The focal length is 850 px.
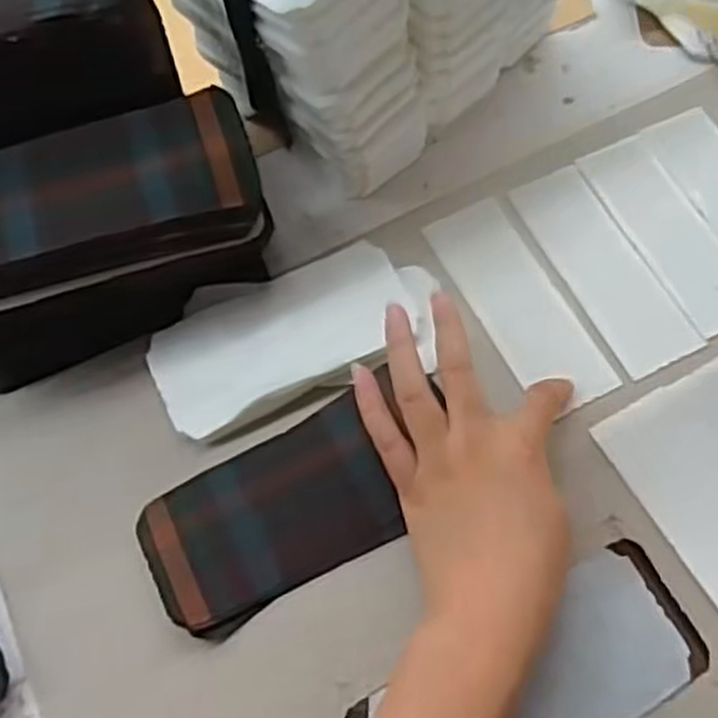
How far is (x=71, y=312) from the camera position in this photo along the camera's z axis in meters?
0.488

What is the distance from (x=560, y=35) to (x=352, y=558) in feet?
1.318

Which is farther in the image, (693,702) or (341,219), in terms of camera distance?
(341,219)

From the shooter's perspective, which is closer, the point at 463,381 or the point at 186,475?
the point at 463,381

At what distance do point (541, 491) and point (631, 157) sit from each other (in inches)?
10.23

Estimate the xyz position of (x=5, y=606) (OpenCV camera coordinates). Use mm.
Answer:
(-171, 118, 451)

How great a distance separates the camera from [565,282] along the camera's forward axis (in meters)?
0.501

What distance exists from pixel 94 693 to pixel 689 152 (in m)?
0.460

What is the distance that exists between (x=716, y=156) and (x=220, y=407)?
0.354 metres

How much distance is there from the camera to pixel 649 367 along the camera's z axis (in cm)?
47.4

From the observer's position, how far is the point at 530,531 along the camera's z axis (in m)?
0.384

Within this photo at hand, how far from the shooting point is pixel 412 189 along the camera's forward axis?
54.1 cm

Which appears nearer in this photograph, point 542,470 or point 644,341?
point 542,470

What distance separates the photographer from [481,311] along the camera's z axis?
1.641ft

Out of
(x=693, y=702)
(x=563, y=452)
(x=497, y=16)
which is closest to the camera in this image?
(x=693, y=702)

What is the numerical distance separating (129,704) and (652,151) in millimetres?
436

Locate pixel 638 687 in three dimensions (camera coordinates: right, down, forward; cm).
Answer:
(13.2, 15.2, 40.5)

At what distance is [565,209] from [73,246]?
0.952 feet

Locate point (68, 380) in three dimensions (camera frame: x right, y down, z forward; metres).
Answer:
(-0.163, 0.010, 0.503)

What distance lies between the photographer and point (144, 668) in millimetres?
426

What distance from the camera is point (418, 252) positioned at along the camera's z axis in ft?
1.697

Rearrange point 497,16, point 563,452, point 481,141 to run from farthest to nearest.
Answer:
point 481,141, point 497,16, point 563,452

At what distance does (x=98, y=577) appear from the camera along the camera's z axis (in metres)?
0.444
